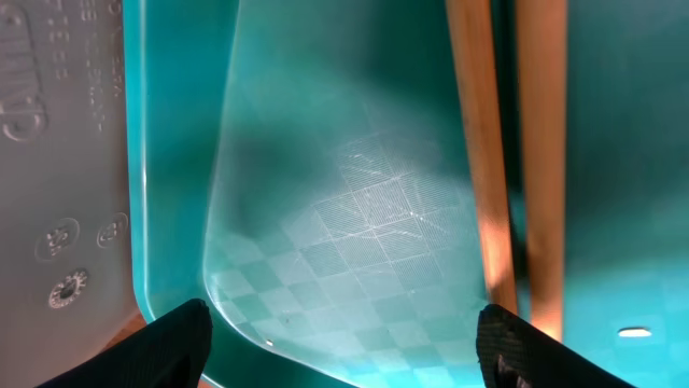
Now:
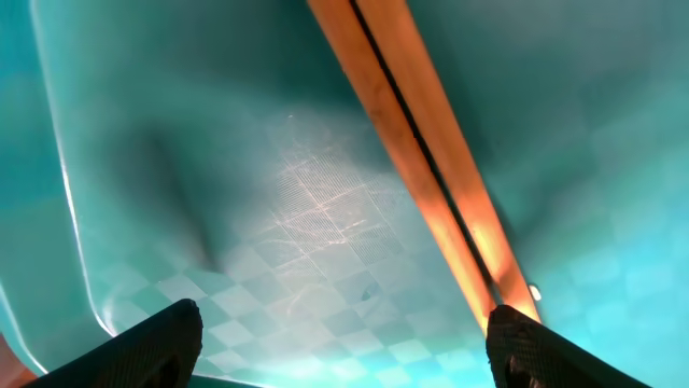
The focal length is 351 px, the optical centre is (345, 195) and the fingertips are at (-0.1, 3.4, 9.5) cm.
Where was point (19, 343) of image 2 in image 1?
[144, 291]
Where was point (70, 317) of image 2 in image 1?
[185, 278]
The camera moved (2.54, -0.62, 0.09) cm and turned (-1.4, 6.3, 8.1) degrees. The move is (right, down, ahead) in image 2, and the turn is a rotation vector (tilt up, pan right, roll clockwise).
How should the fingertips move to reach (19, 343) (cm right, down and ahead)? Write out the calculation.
Match in image 1: (144, 291)
Lens distortion: small
Without the rotation = (144, 291) rotated by (1.4, -6.3, -8.1) degrees = (108, 320)
Parallax in x = 108 - 19 = 89 px
Pixels from centre = 108 - 345 = -237 px
Depth = (focal length · move right - pixels from centre · move ahead) / parallax = (351 · 2.54 - (-237) · 0.09) / 89 = (891.54 - (-21.33)) / 89 = 912.87 / 89 = 10.3 cm
Right of the camera = (x - centre x) · depth / focal length = (19 - 345) · 10.3 / 351 = -9.6 cm
Down from the camera = (y - centre y) · depth / focal length = (343 - 195) · 10.3 / 351 = 4.3 cm
Offset = (right, down, depth) - fingertips = (-9.6, 4.3, 10.3) - (-0.1, 3.4, 9.5) = (-9.5, 0.9, 0.8) cm
Would closing now pinch that exact spot? no
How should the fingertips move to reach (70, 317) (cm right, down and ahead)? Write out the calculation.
Match in image 1: (185, 278)
Lens distortion: small
Without the rotation = (185, 278) rotated by (1.4, -6.3, -8.1) degrees = (151, 299)
Parallax in x = 151 - 70 = 81 px
Pixels from centre = 151 - 345 = -194 px
Depth = (focal length · move right - pixels from centre · move ahead) / parallax = (351 · 2.54 - (-194) · 0.09) / 81 = (891.54 - (-17.46)) / 81 = 909 / 81 = 11.2 cm
Right of the camera ≈ -8.9 cm
Down from the camera ≈ 4.0 cm
Offset = (right, down, depth) - fingertips = (-8.9, 4.0, 11.2) - (-0.1, 3.4, 9.5) = (-8.8, 0.6, 1.7) cm
Would closing now pinch that exact spot? no
